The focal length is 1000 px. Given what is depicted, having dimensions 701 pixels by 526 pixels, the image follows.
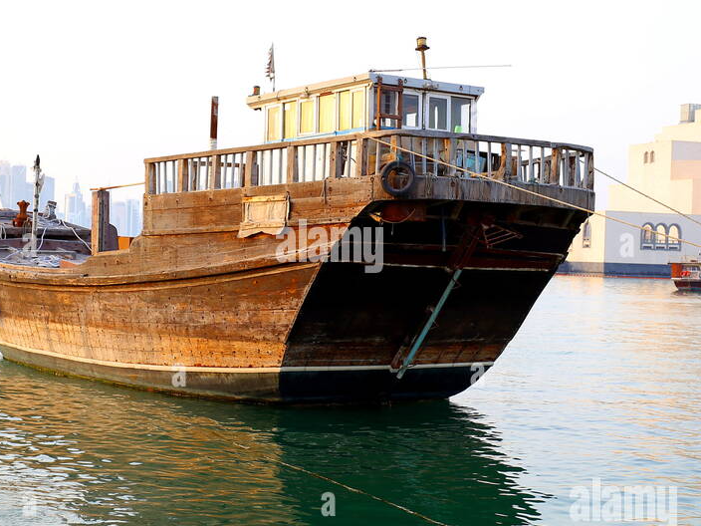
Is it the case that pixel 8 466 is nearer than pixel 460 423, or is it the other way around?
pixel 8 466

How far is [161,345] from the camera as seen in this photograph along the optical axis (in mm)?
17679

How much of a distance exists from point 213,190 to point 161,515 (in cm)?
685

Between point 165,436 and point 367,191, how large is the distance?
4832 millimetres

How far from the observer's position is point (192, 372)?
17.3 meters

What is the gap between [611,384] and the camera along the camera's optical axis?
25.3 metres

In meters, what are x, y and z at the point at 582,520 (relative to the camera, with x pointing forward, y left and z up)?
(11.29, -2.61, -2.90)

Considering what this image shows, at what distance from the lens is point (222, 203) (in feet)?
52.9

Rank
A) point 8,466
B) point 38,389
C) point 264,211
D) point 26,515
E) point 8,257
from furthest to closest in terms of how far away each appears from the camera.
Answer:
point 8,257 > point 38,389 > point 264,211 > point 8,466 > point 26,515

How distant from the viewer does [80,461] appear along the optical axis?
43.3ft

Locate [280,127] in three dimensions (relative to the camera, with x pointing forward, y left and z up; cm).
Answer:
(1795, 126, 242)

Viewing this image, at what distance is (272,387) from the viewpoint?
1605cm

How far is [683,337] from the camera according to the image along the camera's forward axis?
4204cm

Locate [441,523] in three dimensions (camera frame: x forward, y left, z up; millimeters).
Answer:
(10865, -990, -2835)

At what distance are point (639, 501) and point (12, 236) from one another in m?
21.6

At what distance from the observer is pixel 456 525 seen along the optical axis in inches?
427

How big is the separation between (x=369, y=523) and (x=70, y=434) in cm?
629

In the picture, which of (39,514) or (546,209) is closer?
(39,514)

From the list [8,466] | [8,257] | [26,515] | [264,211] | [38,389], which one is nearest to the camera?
[26,515]

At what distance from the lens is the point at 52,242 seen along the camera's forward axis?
28420mm

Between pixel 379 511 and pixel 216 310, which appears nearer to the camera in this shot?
pixel 379 511

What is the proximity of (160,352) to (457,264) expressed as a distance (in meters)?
5.79

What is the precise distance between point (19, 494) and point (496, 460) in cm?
679
